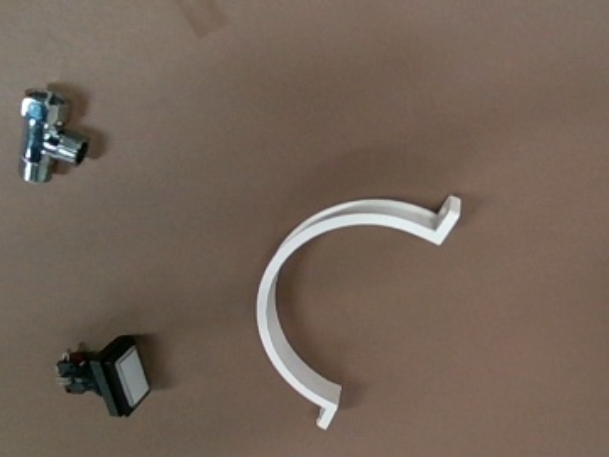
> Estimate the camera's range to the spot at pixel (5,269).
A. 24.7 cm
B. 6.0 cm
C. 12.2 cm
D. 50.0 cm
D
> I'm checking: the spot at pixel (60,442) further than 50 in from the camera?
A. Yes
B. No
B
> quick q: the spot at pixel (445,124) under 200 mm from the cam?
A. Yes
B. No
B
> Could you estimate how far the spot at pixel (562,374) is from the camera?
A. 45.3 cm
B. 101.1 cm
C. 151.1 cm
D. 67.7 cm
A
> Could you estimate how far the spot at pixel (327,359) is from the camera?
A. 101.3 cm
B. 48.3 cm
B
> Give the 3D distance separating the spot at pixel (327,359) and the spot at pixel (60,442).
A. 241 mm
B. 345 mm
A
